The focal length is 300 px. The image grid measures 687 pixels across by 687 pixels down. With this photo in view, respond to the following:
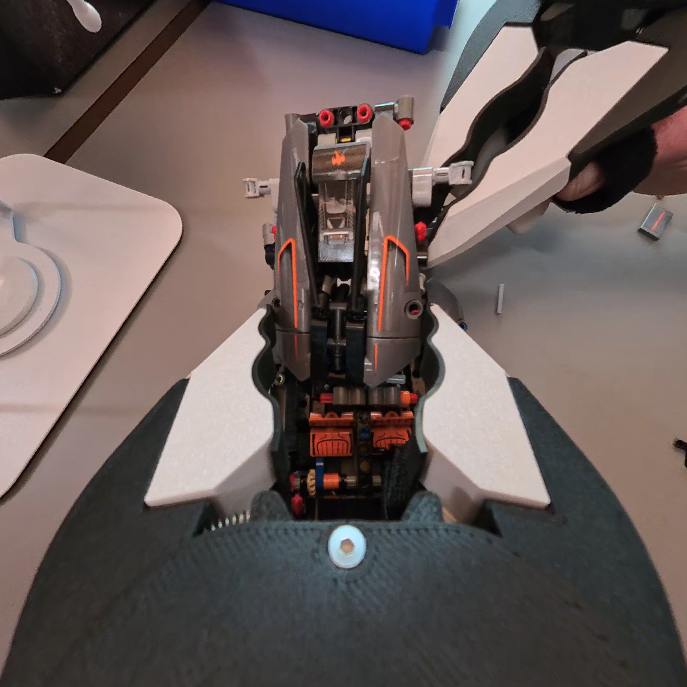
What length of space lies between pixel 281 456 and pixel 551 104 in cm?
15.5

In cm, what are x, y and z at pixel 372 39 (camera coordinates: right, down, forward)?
(2.9, -30.0, 29.1)

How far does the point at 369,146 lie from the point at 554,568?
0.453ft

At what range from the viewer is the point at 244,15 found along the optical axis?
0.302 metres

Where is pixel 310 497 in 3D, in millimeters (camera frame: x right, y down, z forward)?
(-16, 76, 151)

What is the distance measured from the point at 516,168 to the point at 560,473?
109 millimetres

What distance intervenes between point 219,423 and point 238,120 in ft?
0.951

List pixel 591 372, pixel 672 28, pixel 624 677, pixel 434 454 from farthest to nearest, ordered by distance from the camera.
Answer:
1. pixel 591 372
2. pixel 672 28
3. pixel 434 454
4. pixel 624 677

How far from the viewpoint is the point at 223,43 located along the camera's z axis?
28.9 centimetres

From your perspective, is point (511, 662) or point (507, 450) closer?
point (511, 662)

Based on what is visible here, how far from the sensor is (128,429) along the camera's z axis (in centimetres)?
18.7

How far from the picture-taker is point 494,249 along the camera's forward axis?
0.751 ft

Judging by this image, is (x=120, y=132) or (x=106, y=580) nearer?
(x=106, y=580)

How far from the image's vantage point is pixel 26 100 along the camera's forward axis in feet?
0.859

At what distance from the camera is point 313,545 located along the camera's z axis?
1.97 inches

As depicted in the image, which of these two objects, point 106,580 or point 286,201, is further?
point 286,201

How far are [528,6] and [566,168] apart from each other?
0.263 feet

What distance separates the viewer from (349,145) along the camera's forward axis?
121 millimetres

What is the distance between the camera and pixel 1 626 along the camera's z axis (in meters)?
0.159

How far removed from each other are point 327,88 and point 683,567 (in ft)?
1.413

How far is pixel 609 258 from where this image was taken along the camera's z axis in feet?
0.749

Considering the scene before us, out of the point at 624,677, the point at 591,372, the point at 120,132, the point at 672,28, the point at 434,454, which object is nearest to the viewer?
the point at 624,677

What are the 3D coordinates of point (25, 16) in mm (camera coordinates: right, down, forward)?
(-239, -247, 227)
